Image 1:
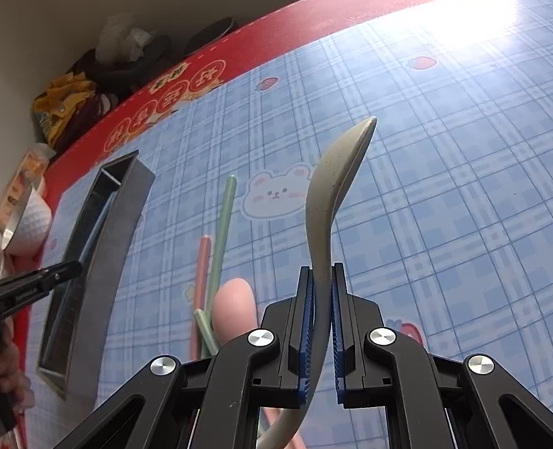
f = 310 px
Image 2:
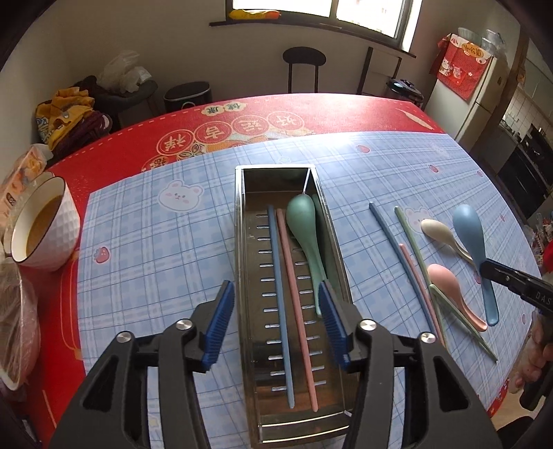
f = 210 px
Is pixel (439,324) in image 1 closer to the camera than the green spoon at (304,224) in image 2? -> Yes
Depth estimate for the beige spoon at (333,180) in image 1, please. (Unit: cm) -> 11.1
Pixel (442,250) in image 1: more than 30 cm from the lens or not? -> No
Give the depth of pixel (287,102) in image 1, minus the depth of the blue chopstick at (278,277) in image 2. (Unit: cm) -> 9.6
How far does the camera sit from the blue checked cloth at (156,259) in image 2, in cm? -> 21.4
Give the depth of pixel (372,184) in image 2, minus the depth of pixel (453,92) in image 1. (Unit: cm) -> 8.9
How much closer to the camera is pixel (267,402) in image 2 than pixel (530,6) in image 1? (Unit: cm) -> 6.6
